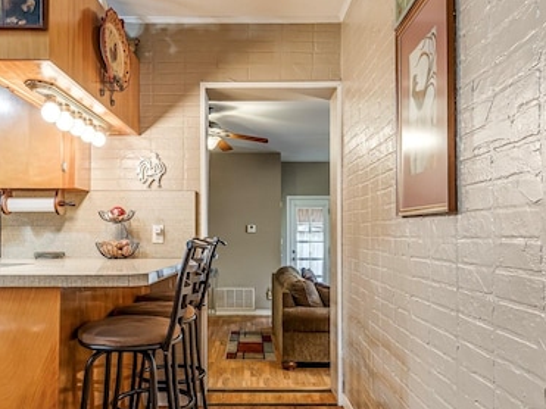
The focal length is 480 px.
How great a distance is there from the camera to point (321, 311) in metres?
4.11

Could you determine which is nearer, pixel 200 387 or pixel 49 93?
pixel 49 93

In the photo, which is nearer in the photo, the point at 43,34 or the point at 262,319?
the point at 43,34

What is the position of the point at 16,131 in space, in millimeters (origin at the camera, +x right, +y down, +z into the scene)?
(-1626, -457, 3045)

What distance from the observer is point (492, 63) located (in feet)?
3.99

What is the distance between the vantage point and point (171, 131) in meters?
3.37

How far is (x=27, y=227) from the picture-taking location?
3.25 meters

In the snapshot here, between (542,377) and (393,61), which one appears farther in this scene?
(393,61)

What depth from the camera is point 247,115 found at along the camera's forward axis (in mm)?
5100

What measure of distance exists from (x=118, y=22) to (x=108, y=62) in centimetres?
35

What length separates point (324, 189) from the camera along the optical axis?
788 cm

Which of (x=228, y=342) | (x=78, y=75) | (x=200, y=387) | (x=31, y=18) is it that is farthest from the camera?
(x=228, y=342)

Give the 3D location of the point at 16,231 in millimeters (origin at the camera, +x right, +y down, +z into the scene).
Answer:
(-1750, 189, 3239)

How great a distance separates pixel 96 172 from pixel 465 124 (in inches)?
104

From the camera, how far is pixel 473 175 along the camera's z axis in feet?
4.29

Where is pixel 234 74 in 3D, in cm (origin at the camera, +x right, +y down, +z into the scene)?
(-27, -89, 340)

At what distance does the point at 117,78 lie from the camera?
2645mm

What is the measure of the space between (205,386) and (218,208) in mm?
4214

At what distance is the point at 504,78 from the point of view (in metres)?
1.16

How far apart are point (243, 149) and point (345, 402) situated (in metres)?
4.54

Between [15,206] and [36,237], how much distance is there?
25 cm

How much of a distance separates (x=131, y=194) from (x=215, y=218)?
3.82 meters

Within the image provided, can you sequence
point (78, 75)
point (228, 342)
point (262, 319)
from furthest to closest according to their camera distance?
point (262, 319)
point (228, 342)
point (78, 75)
